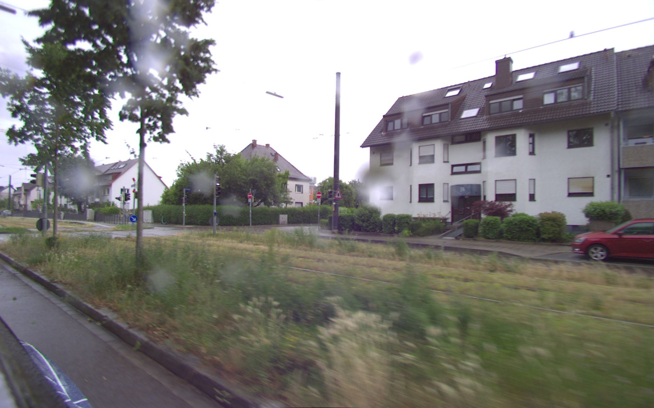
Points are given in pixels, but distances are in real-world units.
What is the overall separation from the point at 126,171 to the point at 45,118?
215 feet

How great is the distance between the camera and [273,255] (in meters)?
11.6

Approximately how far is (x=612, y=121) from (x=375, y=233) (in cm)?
1427

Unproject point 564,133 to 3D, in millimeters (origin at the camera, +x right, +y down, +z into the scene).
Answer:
(14219, -3943, 19883)

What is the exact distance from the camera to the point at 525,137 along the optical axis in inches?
811

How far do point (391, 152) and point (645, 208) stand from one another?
15.4 metres

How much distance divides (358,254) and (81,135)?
32.7ft

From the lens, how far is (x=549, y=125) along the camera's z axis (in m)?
20.4

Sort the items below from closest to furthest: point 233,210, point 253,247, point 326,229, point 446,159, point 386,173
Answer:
point 253,247 → point 446,159 → point 326,229 → point 386,173 → point 233,210

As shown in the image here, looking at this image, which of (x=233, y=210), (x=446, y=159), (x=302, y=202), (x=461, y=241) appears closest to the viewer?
(x=461, y=241)

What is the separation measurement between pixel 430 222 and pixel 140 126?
20539 millimetres

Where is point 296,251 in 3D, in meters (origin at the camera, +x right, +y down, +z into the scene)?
(-0.97, 1.77, 12.72)

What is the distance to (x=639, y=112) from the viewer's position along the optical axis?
17.8 meters

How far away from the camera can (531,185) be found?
20.6 m

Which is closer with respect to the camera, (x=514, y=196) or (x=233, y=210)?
(x=514, y=196)

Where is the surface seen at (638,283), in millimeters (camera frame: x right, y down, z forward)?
(6724, 1656, 7208)

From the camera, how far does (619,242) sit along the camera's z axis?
37.4 ft

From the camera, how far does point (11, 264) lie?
802 centimetres

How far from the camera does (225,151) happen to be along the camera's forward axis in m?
37.2

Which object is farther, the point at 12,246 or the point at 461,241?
the point at 461,241

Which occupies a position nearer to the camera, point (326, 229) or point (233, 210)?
point (326, 229)

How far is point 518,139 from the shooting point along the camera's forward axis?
20750 millimetres

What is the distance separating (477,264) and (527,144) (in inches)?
579
